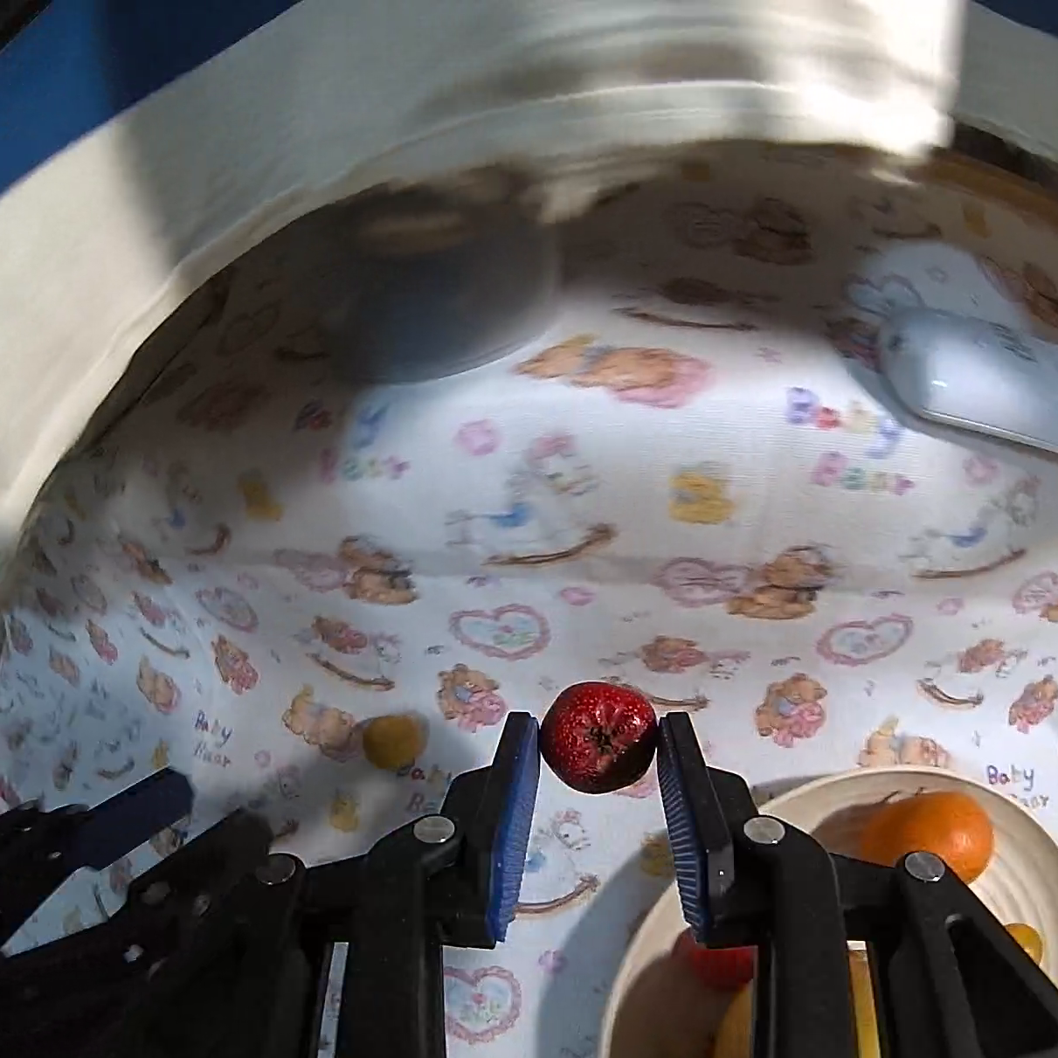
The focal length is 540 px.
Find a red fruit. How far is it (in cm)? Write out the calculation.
Pixel: (599, 727)
Edges: (598, 682), (598, 792)
Size in the image = 792 - 682 = 110 px
True size: about 2.6 cm
Distance = focal length * true size / size in the image = 540 * 2.6 / 110 = 12.8 cm
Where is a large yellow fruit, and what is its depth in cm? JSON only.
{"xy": [736, 1031], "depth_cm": 10.0}
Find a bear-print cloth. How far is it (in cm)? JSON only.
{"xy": [682, 499], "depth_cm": 13.3}
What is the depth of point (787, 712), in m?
0.204
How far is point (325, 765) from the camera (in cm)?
21.1
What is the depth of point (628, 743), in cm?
11.7
